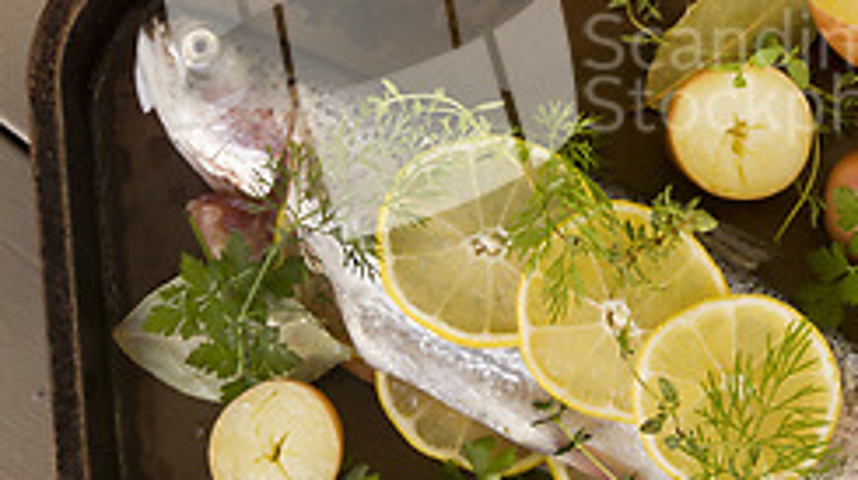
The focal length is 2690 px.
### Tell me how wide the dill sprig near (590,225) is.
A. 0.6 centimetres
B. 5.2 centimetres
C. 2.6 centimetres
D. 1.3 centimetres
B

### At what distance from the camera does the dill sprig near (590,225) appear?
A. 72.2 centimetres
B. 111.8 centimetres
A

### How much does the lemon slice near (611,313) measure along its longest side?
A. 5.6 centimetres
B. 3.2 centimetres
A

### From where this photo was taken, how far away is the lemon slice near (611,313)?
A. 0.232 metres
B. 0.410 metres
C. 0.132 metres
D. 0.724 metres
D

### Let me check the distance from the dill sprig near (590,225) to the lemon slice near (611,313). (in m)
0.024 metres

